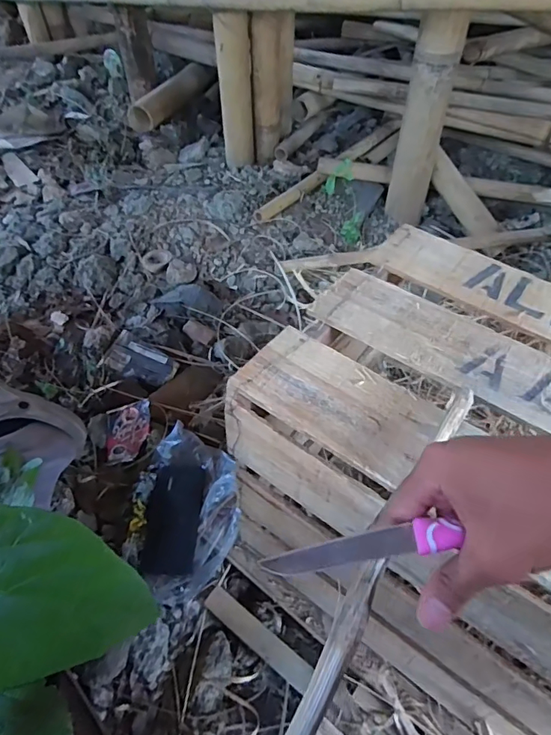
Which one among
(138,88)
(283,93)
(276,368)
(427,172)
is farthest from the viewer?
(138,88)

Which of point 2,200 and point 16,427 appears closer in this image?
point 16,427

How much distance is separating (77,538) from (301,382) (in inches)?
8.80

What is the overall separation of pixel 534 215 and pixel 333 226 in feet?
1.829

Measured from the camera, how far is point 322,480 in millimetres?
405

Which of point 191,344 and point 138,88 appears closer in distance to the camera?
point 191,344

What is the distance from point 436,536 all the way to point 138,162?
1331 mm

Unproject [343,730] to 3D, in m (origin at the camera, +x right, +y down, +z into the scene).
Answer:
(0.080, 0.430, 0.549)

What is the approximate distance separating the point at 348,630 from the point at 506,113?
4.375ft

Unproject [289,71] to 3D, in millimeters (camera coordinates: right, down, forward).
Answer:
(37, -789, 1239)

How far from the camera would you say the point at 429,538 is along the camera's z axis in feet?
0.858

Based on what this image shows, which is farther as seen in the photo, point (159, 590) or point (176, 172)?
point (176, 172)

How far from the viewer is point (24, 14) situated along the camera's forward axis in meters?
1.542

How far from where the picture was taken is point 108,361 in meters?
0.898

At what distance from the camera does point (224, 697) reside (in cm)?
58.8

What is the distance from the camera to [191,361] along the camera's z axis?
920 mm

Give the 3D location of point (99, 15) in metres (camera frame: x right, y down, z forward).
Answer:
(-0.626, -1.255, 1.656)

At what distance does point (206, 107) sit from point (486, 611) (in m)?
1.592

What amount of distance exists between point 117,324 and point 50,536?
685 mm

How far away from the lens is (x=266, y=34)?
1.107 metres

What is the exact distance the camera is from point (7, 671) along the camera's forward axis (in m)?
0.328

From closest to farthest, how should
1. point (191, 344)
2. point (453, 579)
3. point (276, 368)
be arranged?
point (453, 579), point (276, 368), point (191, 344)

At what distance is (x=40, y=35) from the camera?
5.078 feet
